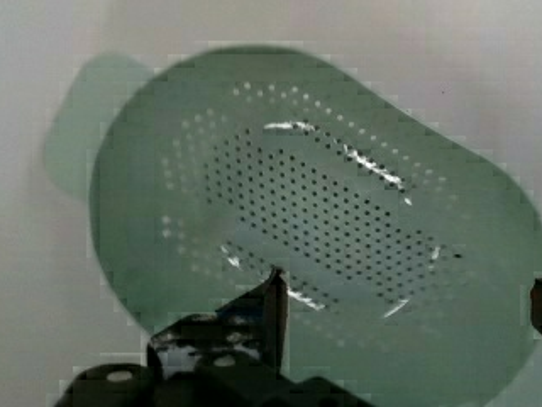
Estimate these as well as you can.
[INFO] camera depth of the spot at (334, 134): 32 centimeters
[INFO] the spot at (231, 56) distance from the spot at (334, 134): 8 centimeters
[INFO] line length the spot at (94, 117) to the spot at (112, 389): 26 centimeters
